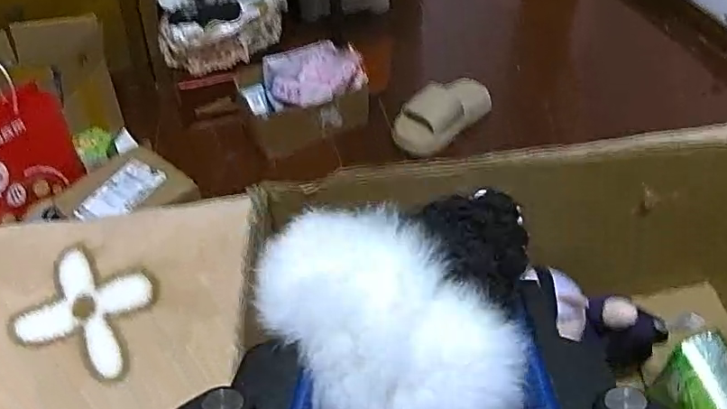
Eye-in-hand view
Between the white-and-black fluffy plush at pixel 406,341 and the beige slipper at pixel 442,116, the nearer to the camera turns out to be the white-and-black fluffy plush.
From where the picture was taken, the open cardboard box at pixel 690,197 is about 24 cm away.
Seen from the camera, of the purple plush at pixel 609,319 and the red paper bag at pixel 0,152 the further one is the red paper bag.
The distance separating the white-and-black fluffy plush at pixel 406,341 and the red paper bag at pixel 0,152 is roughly 84 cm.
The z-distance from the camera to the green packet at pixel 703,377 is 19 cm.
